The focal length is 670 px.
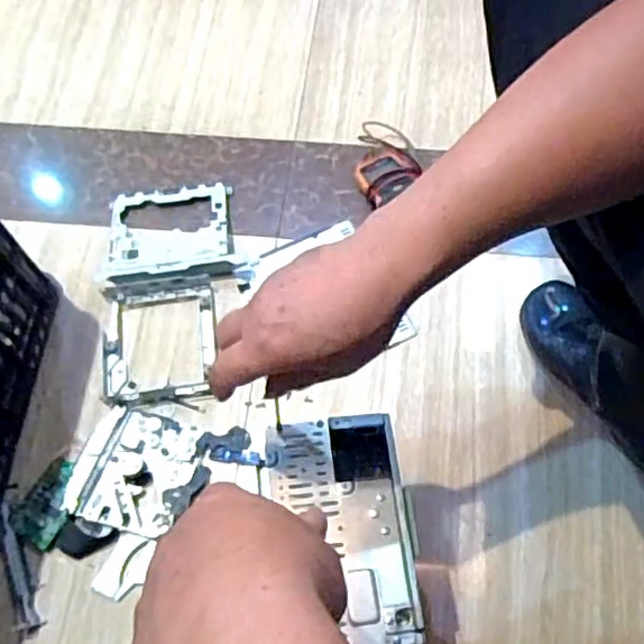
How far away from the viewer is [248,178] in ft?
2.976

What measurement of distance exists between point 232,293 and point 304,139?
0.811ft

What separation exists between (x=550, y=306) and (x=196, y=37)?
66.2 centimetres

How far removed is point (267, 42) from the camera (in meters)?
1.020

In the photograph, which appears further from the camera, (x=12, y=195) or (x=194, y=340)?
(x=12, y=195)

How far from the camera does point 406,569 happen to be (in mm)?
474

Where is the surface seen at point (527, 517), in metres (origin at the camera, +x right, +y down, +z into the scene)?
(0.213, 0.203, 0.656)

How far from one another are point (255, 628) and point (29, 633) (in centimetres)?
58.6

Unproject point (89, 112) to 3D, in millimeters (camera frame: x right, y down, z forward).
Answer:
(-308, -274, 985)

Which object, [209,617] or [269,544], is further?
[269,544]

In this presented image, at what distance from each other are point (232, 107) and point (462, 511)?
24.65 inches

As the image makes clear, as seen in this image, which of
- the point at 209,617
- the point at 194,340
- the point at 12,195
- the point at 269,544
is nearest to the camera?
the point at 209,617

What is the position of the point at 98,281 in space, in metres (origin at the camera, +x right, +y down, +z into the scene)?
(-0.258, -0.042, 0.825)

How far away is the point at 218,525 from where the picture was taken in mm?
247

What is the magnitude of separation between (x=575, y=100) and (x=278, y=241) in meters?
0.530

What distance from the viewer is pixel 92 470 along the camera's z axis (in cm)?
71.4

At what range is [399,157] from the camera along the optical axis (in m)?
0.856

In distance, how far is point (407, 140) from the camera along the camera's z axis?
2.967 ft

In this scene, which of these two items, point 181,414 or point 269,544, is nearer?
point 269,544

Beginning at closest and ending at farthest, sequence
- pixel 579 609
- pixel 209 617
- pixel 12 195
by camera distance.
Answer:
pixel 209 617
pixel 579 609
pixel 12 195

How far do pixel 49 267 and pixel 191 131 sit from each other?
0.261 m

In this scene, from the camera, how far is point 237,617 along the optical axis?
19.4 cm

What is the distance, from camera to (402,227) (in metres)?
0.380
